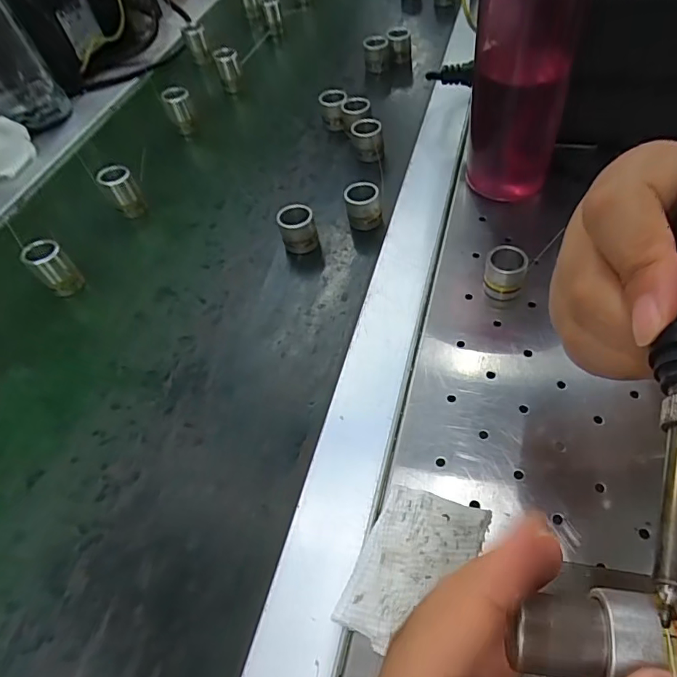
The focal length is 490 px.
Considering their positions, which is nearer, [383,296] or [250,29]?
[383,296]

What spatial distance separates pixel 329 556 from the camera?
214mm

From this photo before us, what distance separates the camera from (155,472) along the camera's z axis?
26.7 centimetres

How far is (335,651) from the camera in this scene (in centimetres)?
18.9

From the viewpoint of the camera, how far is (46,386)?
1.047 ft

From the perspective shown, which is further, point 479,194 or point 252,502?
point 479,194

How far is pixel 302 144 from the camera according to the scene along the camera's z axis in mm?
472

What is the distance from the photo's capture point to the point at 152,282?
36.7 centimetres

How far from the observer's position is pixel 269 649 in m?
0.19

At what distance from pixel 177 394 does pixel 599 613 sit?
24.9cm

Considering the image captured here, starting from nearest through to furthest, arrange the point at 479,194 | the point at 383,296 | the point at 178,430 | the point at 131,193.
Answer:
the point at 178,430
the point at 383,296
the point at 479,194
the point at 131,193

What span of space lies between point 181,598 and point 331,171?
0.33 metres

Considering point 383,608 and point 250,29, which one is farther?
point 250,29

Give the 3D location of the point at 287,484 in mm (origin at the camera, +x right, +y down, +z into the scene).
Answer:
(-24, 75, 243)

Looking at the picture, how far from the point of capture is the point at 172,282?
0.36 m

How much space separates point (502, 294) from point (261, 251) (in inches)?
6.87

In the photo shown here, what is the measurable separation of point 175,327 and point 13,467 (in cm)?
11.5

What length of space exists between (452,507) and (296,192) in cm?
28.4

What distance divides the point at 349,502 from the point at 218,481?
71 mm

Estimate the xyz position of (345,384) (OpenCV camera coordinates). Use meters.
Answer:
(0.006, 0.027, 0.273)

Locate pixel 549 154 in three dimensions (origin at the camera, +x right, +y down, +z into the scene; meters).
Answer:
(0.154, -0.130, 0.351)

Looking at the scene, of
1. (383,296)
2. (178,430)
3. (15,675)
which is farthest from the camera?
(383,296)

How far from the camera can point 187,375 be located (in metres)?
0.30
